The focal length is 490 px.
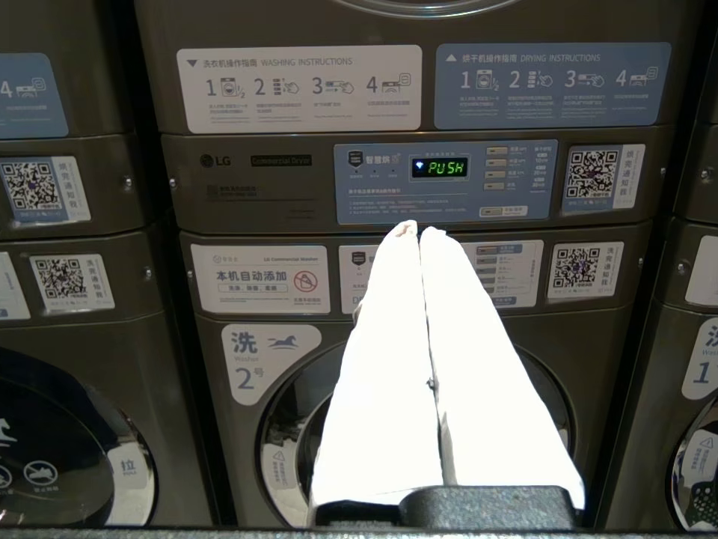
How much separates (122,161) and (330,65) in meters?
0.30

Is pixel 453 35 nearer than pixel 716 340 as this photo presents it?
Yes

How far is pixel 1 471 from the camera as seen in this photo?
873 millimetres

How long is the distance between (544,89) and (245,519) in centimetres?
87.1

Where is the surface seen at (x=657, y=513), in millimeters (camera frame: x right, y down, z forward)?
(548, 449, 872)

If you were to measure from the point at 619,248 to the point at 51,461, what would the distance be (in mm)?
987

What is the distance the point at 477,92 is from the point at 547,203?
17.5 cm

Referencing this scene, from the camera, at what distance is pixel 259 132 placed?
60.3 cm

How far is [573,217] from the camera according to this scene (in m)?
0.65

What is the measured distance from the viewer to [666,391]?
2.520ft

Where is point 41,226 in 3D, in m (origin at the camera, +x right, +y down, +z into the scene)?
(-0.423, -0.057, 0.667)

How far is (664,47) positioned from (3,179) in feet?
2.73

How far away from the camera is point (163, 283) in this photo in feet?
2.42

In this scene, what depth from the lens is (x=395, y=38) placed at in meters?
0.56

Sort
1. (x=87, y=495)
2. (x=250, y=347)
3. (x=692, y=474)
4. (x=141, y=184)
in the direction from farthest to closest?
(x=87, y=495)
(x=692, y=474)
(x=250, y=347)
(x=141, y=184)

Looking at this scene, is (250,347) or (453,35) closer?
(453,35)

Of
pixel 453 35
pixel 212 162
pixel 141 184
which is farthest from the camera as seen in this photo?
pixel 141 184

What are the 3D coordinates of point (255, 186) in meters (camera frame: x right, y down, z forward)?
(-0.131, -0.105, 0.633)

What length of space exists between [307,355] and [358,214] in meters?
0.23

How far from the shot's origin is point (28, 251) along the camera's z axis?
68.0 centimetres

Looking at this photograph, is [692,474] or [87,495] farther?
[87,495]

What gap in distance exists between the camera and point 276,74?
1.888 feet

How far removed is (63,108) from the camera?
60.9 centimetres
